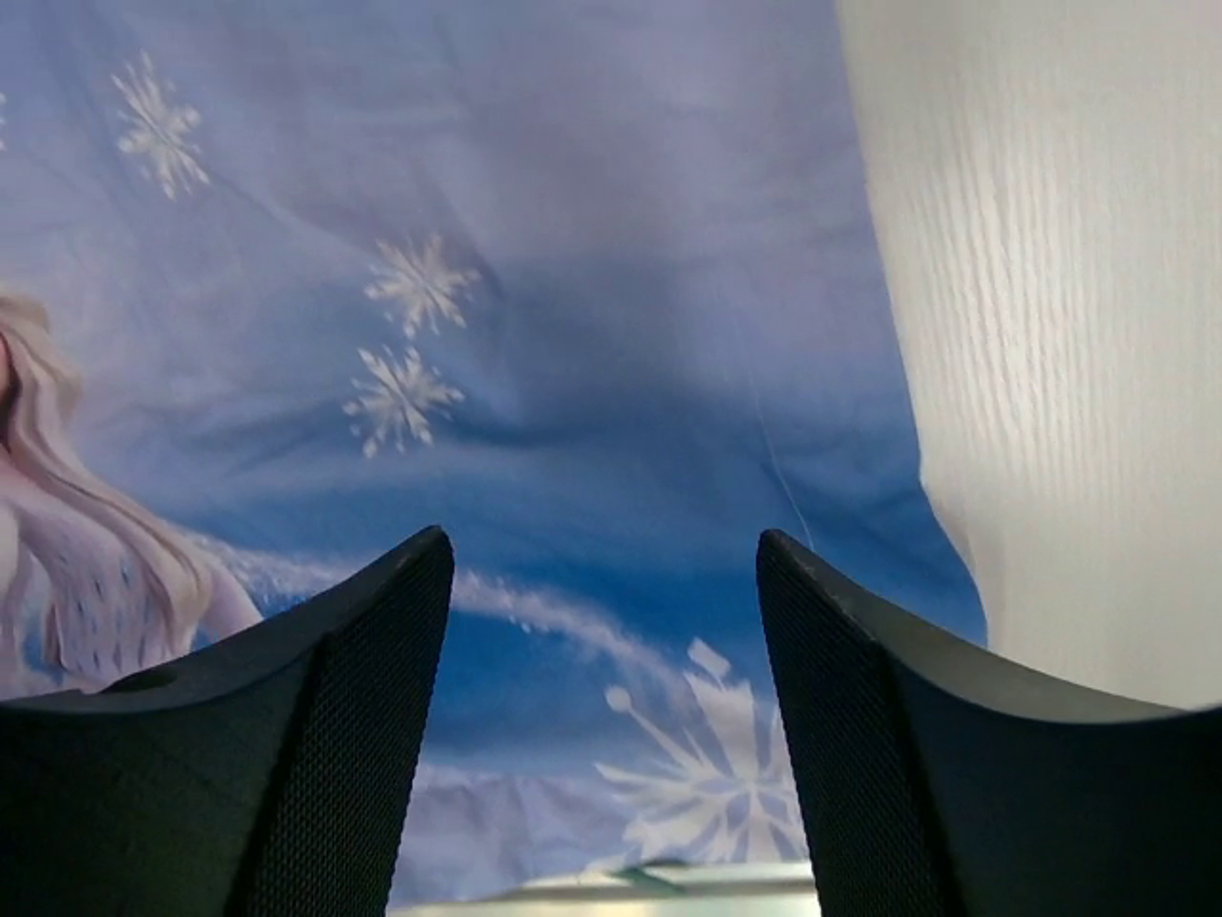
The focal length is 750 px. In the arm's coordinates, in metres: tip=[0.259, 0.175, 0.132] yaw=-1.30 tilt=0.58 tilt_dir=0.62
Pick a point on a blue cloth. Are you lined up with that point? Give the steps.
Blue cloth: at (520, 276)
Spot straight below the gripper: (678, 404)
Gap right in the image ≈ -0.054 m
Gap up in the image ≈ 0.041 m
Image right, in the arm's axes = (cos(yaw), sin(yaw)) = (cos(-1.30), sin(-1.30)) = (0.267, -0.964)
Image up, in the arm's axes = (-sin(yaw), cos(yaw)) = (0.964, 0.267)
Move = gap right × image right + gap up × image up = -0.054 × (0.267, -0.964) + 0.041 × (0.964, 0.267) = (0.025, 0.063) m
Target = tip + move = (0.259, 0.175) + (0.025, 0.063) = (0.284, 0.238) m
Length of the move = √(0.025² + 0.063²) = 0.068 m
Lined up (within 0.02 m)? 0.068 ≥ 0.02, so no
